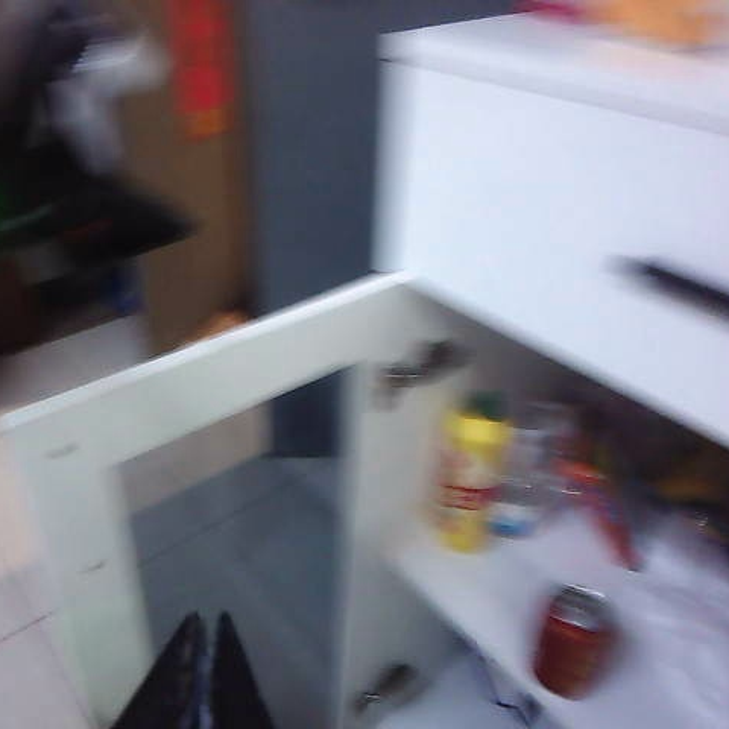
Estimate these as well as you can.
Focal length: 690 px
| the can at [571, 638] grasp width | 7 centimeters. |
| foreground pick, the can at [571, 638] vs the open door at [196, 386] | The open door. |
